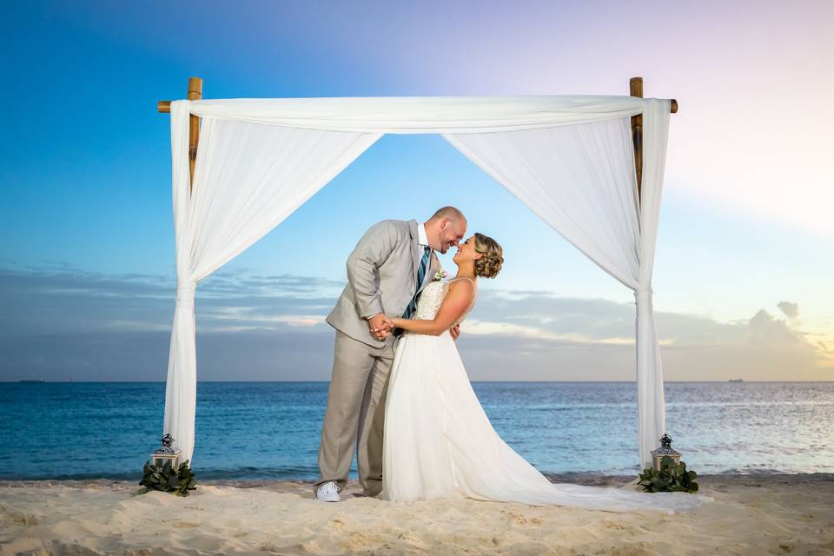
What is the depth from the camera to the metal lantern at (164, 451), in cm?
379.7
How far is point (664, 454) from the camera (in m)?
3.896
